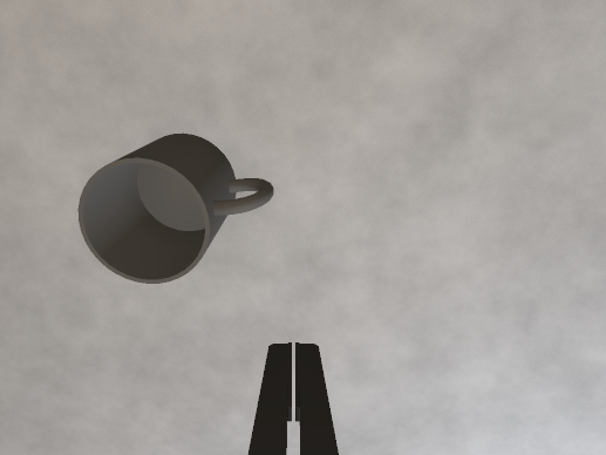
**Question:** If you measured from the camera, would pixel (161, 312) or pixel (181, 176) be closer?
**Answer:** pixel (181, 176)

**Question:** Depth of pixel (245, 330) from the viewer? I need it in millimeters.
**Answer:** 430

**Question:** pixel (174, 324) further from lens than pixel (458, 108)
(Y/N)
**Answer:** Y.

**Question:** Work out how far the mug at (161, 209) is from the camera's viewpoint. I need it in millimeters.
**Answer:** 388

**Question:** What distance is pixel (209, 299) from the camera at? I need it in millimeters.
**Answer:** 420

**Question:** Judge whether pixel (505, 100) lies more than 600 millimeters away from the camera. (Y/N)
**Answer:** N.

